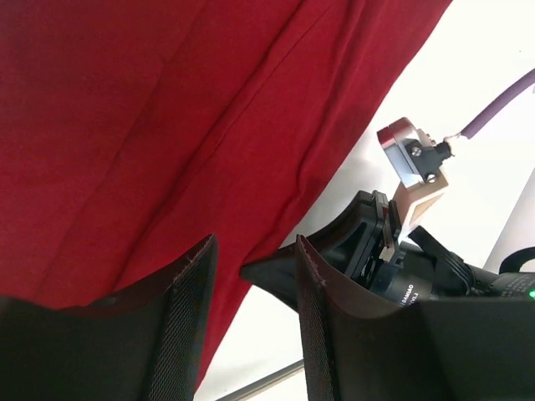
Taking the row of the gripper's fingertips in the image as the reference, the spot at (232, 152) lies above it.
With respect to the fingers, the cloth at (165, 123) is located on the left.
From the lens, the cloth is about 194mm away.
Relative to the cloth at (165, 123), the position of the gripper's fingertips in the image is lower.
